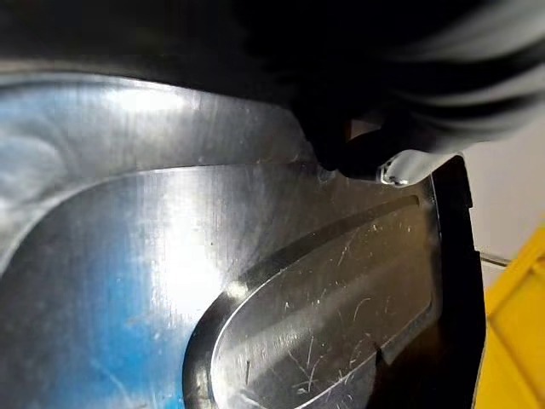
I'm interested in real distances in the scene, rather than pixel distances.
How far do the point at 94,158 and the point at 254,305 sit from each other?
0.07 meters

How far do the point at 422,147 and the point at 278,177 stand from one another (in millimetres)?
47

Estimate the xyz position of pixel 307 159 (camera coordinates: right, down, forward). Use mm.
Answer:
(11, -21, 102)

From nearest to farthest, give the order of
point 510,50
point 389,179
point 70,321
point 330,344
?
point 510,50, point 70,321, point 389,179, point 330,344

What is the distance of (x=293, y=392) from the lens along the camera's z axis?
0.10 metres

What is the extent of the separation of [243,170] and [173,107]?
1.07 inches

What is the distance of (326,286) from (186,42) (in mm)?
102

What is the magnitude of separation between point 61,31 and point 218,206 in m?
0.05

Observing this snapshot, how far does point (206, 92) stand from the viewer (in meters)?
0.08

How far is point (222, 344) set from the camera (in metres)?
0.09

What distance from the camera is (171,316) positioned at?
0.08 m

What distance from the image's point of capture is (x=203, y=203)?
0.08 meters

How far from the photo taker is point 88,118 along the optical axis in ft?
0.19

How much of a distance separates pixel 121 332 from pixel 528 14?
11.0 cm

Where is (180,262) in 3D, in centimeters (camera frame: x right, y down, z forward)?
(-2.8, 1.5, 7.5)

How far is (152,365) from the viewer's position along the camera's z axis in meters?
0.07

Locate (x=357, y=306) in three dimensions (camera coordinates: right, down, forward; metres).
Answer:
(0.040, 0.048, 0.130)

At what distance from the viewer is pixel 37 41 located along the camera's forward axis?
0.04 meters

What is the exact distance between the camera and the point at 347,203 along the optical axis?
0.382 ft

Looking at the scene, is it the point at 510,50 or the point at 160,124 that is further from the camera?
the point at 160,124

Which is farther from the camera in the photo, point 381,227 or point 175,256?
point 381,227

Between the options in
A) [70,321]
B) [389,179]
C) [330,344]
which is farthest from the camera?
[330,344]
